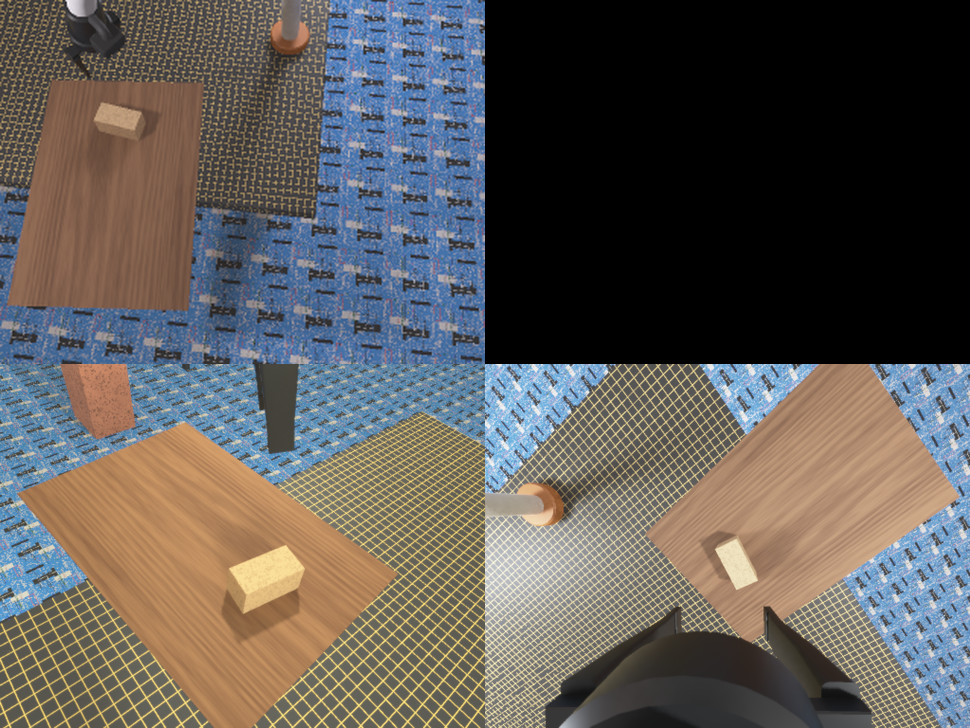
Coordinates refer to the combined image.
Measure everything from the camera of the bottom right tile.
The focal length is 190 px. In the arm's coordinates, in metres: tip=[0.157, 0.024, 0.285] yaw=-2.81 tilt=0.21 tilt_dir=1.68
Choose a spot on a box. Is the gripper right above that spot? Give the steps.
Box: at (736, 562)
Going straight down, the gripper lands at: (734, 553)
Error right in the picture ≈ 0.005 m
Error up in the picture ≈ -0.017 m
Picture right, in the arm's axes = (cos(yaw), sin(yaw)) = (cos(-2.81), sin(-2.81)) = (-0.946, -0.326)
Picture up, in the arm's axes = (-sin(yaw), cos(yaw)) = (0.326, -0.946)
Move = error right × picture right + error up × picture up = 0.005 × (-0.946, -0.326) + (-0.017) × (0.326, -0.946) = (-0.010, 0.014) m
New position = tip + move = (0.157, 0.024) + (-0.010, 0.014) = (0.147, 0.038) m
Distance to move = √((-0.010)² + 0.014²) = 0.017 m
Lined up (within 0.02 m)? 0.017 < 0.02, so yes
